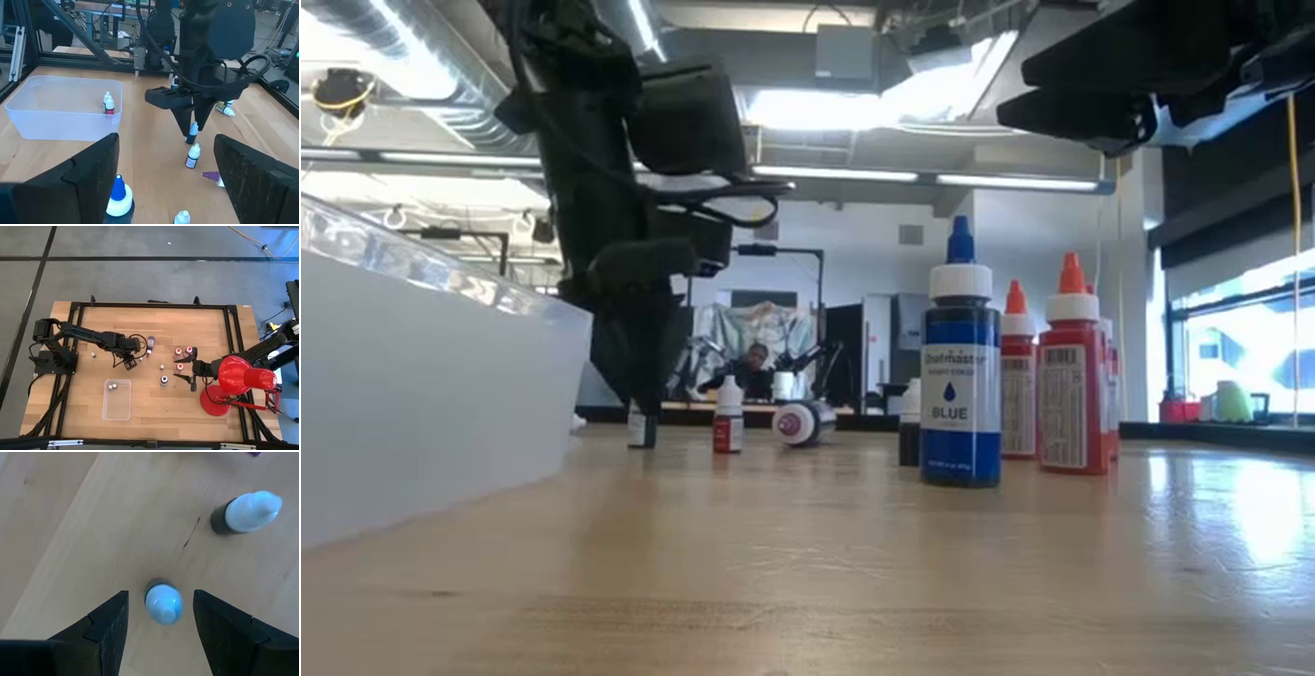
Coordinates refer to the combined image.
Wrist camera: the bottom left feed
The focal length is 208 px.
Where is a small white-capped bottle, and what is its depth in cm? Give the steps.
Pixel: (163, 603)
Edges: (145, 604), (182, 604)
Size in pixels = 182 - 145 = 37 px
Actual size ≈ 1.8 cm
Distance = focal length * actual size / size in pixels = 208 * 1.8 / 37 = 10.1 cm
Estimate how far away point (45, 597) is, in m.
0.13
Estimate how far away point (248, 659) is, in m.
0.06
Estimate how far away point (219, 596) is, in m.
0.13
